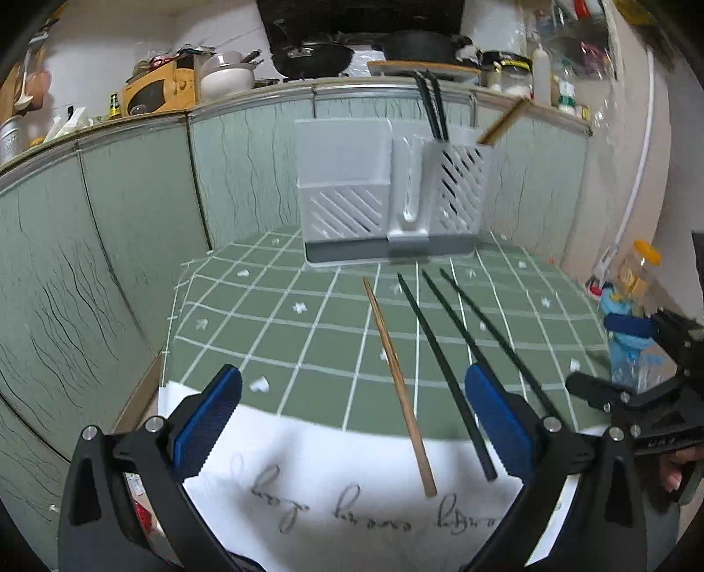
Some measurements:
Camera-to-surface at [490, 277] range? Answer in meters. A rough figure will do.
Approximately 0.33 m.
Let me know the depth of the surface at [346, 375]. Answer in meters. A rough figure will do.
About 0.21 m.
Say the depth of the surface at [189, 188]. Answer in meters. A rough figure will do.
Somewhere near 0.78 m.
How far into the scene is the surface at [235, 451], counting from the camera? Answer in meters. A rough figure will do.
It's roughly 0.15 m from the lens.
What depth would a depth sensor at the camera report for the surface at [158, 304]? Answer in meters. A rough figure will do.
The surface at [158, 304] sits about 0.68 m away.
